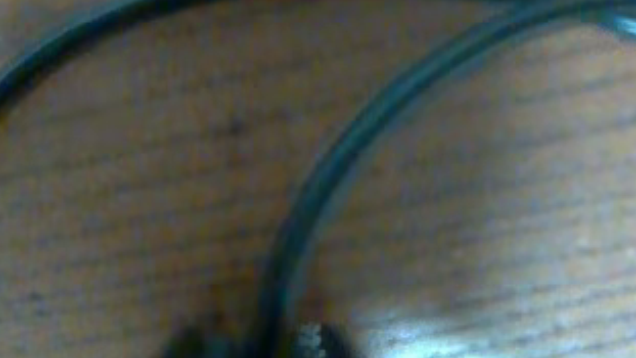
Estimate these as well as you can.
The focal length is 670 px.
How far is the spot at (450, 240) located from the spot at (307, 127)?
[A] 26 millimeters [B] 117 millimeters [C] 12 millimeters [D] 55 millimeters
A
What's the 3D distance the spot at (356, 156) to the spot at (634, 324)?
[A] 22 millimeters [B] 70 millimeters [C] 48 millimeters [D] 32 millimeters
C
dist the spot at (547, 158) to the spot at (506, 234)? Roughly is fine.
12 millimeters
i need the depth for the spot at (634, 324)
[A] 102 millimeters [B] 26 millimeters [C] 51 millimeters
A
camera to the spot at (506, 234) distance pls
[A] 97 millimeters [B] 284 millimeters [C] 166 millimeters [D] 486 millimeters
A
Estimate the distance from the camera to the spot at (307, 127).
[A] 172 millimeters [B] 49 millimeters [C] 27 millimeters [D] 92 millimeters
D
Less than 70 millimeters between the lens and the spot at (547, 158)?
[A] Yes [B] No
B
How far from the camera would you say the spot at (356, 156) is?
[A] 94 millimeters [B] 190 millimeters
A
